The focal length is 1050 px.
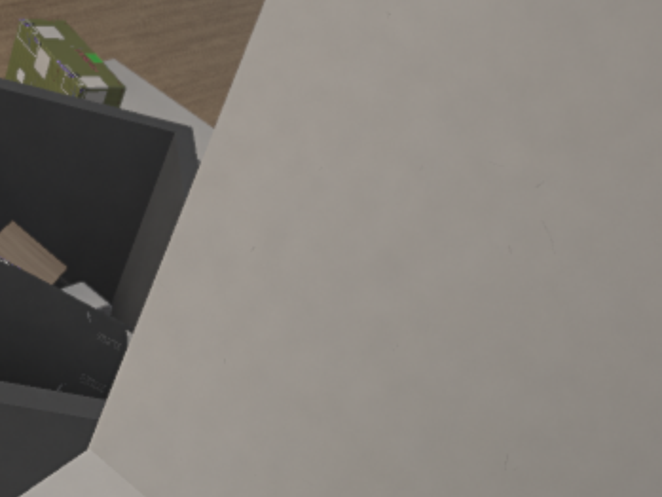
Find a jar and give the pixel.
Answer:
(14,327)

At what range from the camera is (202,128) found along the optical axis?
110.8 centimetres

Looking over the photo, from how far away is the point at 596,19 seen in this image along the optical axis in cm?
21.3

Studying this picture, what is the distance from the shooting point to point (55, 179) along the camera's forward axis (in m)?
0.723

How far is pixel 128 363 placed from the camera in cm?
30.4

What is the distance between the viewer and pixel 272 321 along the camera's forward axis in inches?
10.77

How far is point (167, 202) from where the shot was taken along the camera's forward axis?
69.5 cm

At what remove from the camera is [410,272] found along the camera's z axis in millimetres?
250

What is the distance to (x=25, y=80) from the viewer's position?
75.1 centimetres
